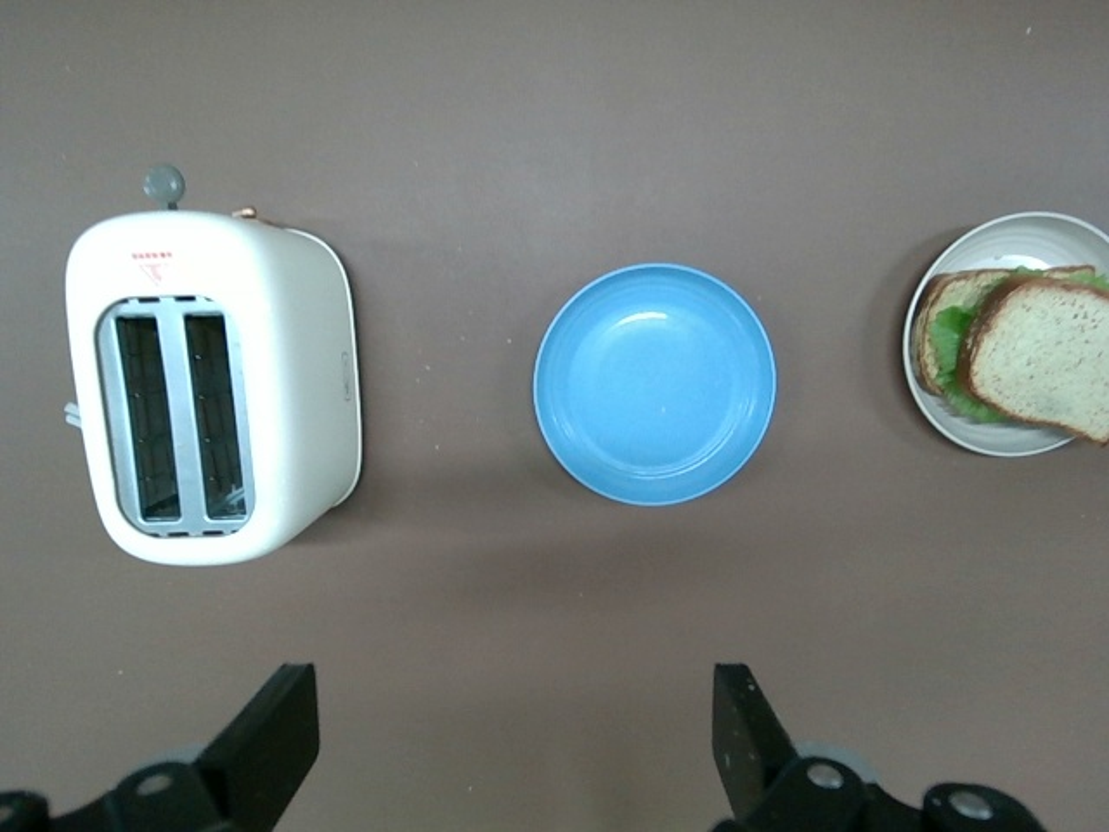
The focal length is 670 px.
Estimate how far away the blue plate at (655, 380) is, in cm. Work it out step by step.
True size ≈ 20.0 cm
Edge pixels: (655, 264), (655, 505)
Apparent size = 505 − 264 = 241 px
Distance from the camera = focal length × true size / apparent size = 670 × 20.0 / 241 = 55.6 cm
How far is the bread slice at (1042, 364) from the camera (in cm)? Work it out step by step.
True size ≈ 10.8 cm
Edge pixels: (1027, 422), (1066, 281)
Apparent size = √((1066 − 1027)² + (422 − 281)²) = 146 px
Distance from the camera = focal length × true size / apparent size = 670 × 10.8 / 146 = 49.6 cm
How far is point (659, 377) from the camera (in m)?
0.567
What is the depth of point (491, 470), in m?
0.585
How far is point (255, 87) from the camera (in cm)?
53.1
